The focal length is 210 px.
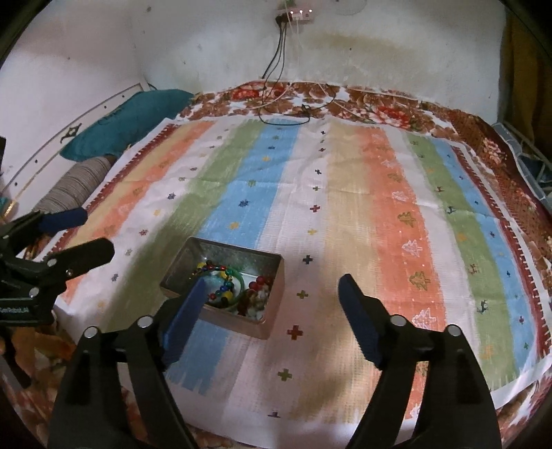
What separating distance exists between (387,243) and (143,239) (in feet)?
1.500

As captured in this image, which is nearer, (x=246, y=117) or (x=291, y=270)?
(x=291, y=270)

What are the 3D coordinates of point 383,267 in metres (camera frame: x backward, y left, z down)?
(-0.297, -0.169, 0.066)

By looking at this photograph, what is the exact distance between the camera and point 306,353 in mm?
220

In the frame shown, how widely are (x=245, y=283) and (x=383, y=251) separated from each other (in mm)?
225

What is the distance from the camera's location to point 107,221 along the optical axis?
0.411 m

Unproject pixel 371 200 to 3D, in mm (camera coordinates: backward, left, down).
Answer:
(-396, -194, -51)

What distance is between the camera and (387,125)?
0.648 m

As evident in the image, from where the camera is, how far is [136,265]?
320 mm

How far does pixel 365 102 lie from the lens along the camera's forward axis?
2.384 feet

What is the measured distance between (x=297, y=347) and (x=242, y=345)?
68 mm

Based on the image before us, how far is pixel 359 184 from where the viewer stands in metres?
0.430

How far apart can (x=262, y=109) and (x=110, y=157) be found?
2.080 ft

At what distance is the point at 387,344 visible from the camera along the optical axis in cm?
6.4

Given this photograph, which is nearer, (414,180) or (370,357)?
(370,357)

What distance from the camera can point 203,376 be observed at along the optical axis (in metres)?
0.197

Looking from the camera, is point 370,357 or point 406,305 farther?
point 406,305

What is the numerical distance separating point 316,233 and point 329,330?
0.163m

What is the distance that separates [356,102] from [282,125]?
0.373 m

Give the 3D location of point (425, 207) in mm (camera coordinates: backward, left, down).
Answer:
(-378, -328, -41)

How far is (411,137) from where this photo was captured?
59.1 centimetres

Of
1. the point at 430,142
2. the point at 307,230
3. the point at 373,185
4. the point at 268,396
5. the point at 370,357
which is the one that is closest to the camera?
the point at 370,357

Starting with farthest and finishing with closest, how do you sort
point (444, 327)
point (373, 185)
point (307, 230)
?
1. point (373, 185)
2. point (307, 230)
3. point (444, 327)
